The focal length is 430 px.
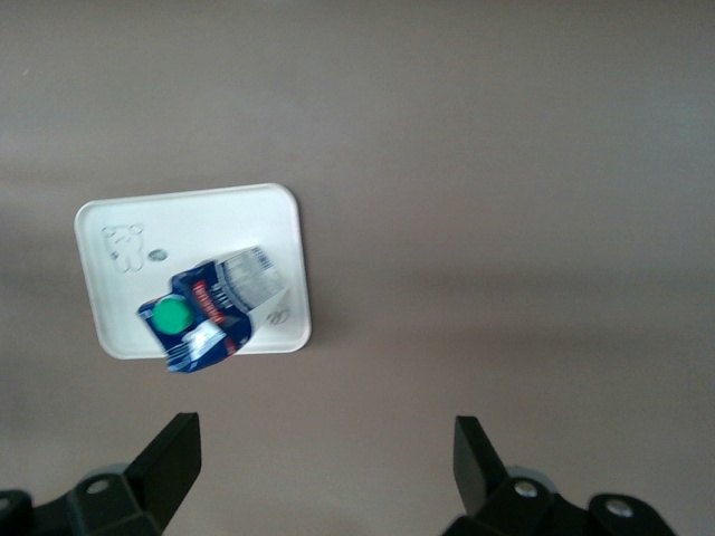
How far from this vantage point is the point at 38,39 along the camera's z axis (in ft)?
1.811

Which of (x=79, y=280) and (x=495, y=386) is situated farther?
(x=79, y=280)

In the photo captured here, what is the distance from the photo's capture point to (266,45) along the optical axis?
51.6cm

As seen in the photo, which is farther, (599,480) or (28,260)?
(28,260)

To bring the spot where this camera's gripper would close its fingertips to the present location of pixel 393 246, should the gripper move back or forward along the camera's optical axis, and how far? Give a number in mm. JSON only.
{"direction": "forward", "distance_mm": 379}

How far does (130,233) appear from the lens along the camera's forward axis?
586 mm

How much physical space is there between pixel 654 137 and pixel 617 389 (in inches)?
11.98

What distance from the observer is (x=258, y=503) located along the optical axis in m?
0.643

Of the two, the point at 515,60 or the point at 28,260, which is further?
the point at 28,260

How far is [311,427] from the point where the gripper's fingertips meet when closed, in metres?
0.474

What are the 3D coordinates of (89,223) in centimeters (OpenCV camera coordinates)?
(-37.2, -6.3, 59.1)

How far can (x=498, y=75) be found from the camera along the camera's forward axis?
1.603 ft

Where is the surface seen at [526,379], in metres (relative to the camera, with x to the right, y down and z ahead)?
(0.214, 0.140, 0.553)

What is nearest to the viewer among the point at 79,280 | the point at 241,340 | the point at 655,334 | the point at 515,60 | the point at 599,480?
the point at 241,340

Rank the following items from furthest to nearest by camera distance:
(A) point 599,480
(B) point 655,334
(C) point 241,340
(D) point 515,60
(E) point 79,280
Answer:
1. (E) point 79,280
2. (A) point 599,480
3. (B) point 655,334
4. (D) point 515,60
5. (C) point 241,340

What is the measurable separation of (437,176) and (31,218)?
562mm

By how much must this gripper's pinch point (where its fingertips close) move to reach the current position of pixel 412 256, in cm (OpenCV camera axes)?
(7.6, -7.7, 37.8)

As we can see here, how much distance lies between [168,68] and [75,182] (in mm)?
204

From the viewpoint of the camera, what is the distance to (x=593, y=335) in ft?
1.742

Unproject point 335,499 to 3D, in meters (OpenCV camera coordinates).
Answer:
(-0.036, 0.334, 0.624)

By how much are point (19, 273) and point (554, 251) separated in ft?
2.415

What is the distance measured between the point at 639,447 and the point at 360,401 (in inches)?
14.34

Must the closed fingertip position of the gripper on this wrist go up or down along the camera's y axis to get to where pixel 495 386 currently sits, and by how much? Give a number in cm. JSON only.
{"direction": "down", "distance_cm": 9.3}

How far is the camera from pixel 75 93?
559mm

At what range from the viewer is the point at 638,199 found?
1.622 ft

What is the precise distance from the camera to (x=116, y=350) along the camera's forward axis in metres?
0.622

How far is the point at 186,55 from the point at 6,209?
344mm
